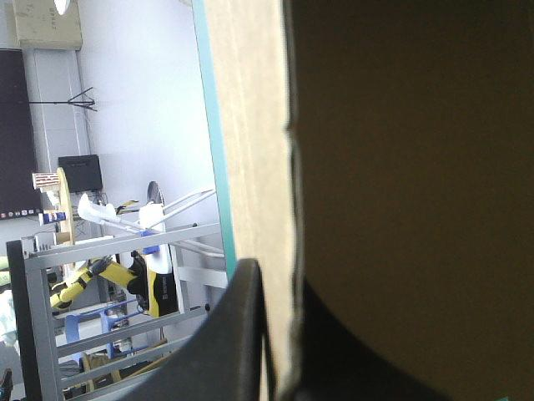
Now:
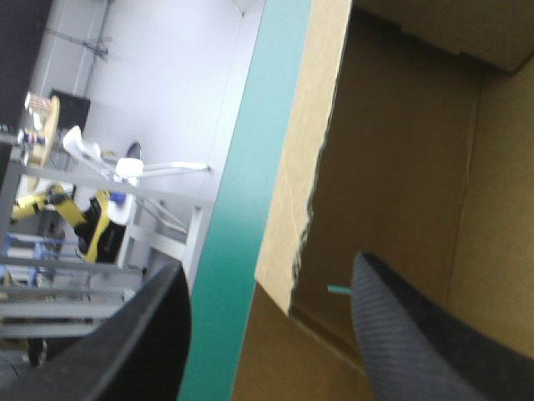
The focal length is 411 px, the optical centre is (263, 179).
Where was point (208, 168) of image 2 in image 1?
hidden
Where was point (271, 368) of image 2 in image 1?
out of view
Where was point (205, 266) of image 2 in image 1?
hidden
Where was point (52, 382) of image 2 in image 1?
on the gripper
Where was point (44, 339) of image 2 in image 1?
out of view
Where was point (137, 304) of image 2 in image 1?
on the gripper
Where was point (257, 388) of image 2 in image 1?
out of view
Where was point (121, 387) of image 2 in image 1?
on the gripper
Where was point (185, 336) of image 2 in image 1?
on the gripper
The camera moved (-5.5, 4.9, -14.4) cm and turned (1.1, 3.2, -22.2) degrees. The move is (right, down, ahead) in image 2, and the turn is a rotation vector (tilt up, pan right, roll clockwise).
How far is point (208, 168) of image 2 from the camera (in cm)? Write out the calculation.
Match in image 1: hidden, so can't triangulate
Depth ≈ 228.1 cm
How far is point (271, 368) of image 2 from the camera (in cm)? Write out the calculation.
Match in image 1: out of view, so can't triangulate
Depth ≈ 27.1 cm
